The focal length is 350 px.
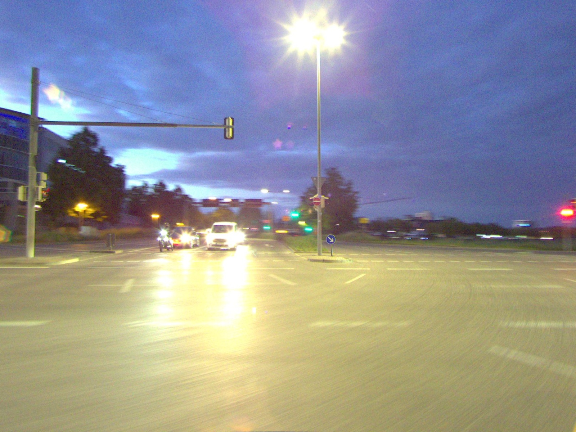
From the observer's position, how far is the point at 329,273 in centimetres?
1138

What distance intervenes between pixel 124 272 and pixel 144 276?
1.22 meters

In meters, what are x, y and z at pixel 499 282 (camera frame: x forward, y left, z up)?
(10.00, -5.84, -1.76)

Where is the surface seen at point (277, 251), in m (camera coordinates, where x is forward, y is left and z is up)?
(21.10, 0.67, -2.04)

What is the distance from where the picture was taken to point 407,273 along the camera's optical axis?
11.5 metres

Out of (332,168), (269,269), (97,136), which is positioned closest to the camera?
(269,269)

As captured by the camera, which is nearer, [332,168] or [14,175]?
[14,175]

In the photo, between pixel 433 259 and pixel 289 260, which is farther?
pixel 433 259

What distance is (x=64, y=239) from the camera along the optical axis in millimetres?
27776

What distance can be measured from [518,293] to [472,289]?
931 mm

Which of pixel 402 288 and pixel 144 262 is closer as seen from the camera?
pixel 402 288

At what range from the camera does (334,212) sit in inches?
2264

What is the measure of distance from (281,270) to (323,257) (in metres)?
3.99

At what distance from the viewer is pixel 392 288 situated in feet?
29.3

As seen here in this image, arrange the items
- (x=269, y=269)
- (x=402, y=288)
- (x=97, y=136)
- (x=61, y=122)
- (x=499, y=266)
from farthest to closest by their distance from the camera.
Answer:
1. (x=97, y=136)
2. (x=61, y=122)
3. (x=499, y=266)
4. (x=269, y=269)
5. (x=402, y=288)

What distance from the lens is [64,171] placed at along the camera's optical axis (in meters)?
38.7

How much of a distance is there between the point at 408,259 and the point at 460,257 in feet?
10.2

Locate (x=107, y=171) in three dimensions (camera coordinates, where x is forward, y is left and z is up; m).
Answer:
(41.76, 21.65, 5.12)

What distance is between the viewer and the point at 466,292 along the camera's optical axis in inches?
337

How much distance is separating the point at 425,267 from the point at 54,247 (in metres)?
22.9

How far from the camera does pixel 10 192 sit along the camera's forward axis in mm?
35540

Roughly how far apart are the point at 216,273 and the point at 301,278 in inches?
113

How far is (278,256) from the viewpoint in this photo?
17.6 meters
